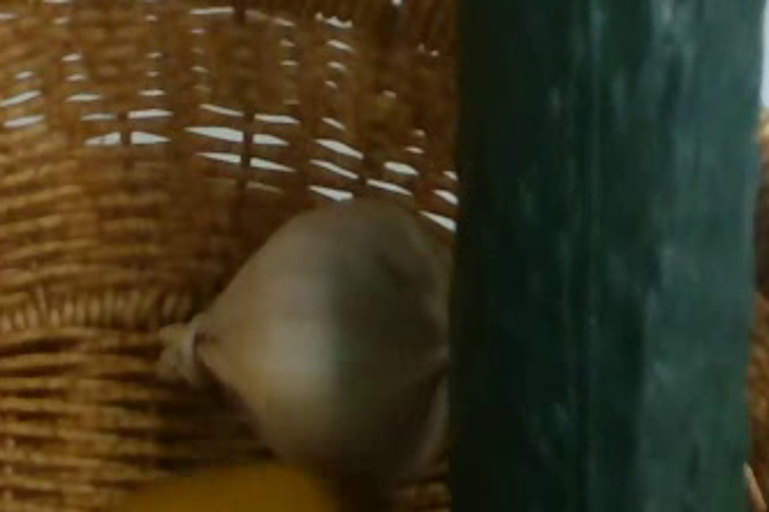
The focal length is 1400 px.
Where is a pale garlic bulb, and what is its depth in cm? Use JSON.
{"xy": [327, 332], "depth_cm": 22.6}
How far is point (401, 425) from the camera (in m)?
0.231
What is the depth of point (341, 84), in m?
0.240
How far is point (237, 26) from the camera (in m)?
0.237
